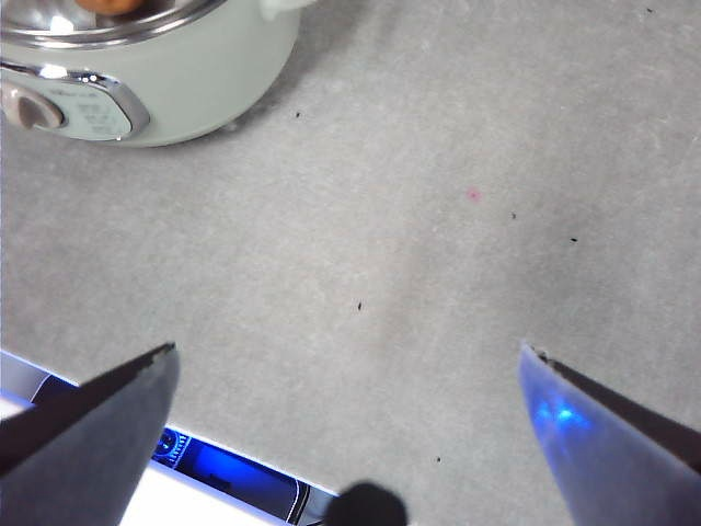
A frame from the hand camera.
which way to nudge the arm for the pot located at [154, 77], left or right left
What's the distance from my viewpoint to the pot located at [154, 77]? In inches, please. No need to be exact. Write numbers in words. twelve inches
